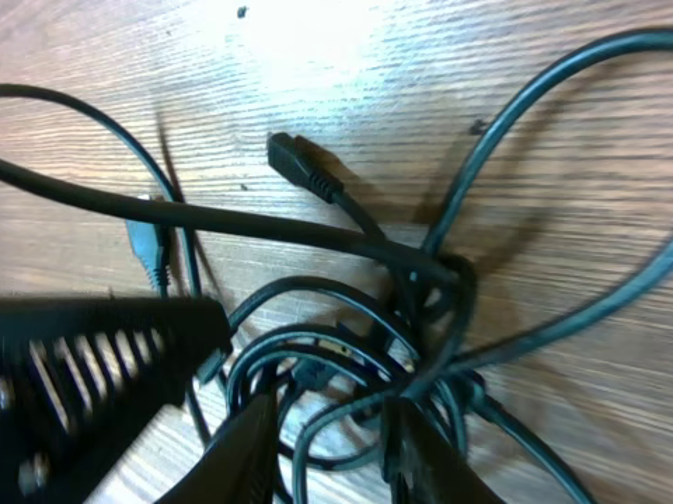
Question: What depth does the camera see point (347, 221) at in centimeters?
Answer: About 18.2 cm.

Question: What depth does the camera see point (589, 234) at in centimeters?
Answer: About 13.3 cm.

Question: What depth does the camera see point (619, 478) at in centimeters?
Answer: About 14.4 cm.

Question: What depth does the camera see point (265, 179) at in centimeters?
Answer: About 20.2 cm.

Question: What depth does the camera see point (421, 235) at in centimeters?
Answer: About 16.5 cm.

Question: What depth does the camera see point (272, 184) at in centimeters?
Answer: About 20.0 cm.

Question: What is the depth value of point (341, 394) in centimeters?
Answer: About 20.0 cm.

